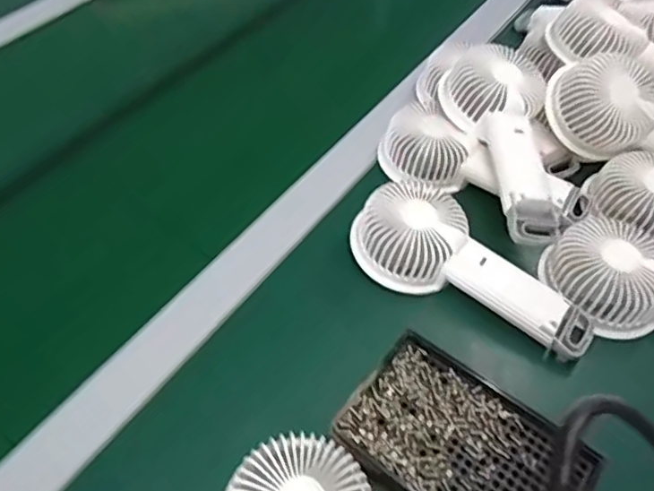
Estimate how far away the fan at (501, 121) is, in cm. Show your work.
Edges: (462, 52), (559, 230)
Physical size: about 16.9 cm
Apparent size = sqrt((559 - 462)^2 + (230 - 52)^2) = 203 px
Focal length: about 570 px
Distance from the camera = focal length * physical size / apparent size = 570 * 16.9 / 203 = 47.5 cm
